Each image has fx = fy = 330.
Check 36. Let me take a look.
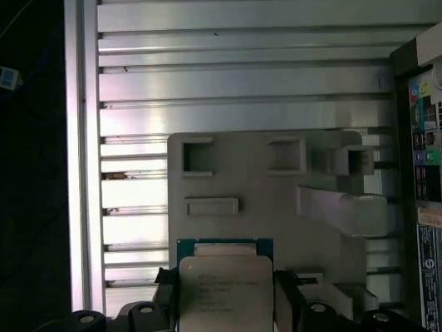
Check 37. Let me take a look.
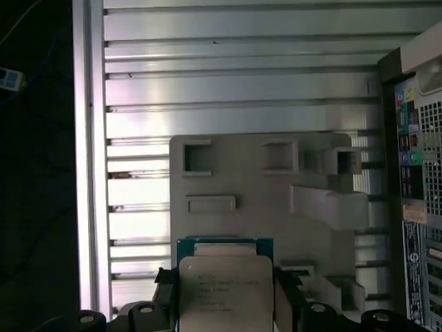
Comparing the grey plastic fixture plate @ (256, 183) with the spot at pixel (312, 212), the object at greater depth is the grey plastic fixture plate @ (256, 183).
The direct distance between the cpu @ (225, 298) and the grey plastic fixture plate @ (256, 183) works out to 0.253m.
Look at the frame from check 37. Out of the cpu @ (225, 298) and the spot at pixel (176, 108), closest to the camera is the cpu @ (225, 298).
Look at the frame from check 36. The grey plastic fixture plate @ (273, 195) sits 0.366m from the camera.
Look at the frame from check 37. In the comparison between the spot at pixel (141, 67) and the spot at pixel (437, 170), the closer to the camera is the spot at pixel (437, 170).
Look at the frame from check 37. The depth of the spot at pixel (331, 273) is 0.396m.
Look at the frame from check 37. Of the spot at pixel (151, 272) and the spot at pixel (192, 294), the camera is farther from the spot at pixel (151, 272).
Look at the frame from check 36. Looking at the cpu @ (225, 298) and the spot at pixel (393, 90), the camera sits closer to the cpu @ (225, 298).
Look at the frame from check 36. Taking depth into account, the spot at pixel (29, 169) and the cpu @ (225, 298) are 1.211m apart.
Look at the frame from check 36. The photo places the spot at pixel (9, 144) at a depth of 1.135m.
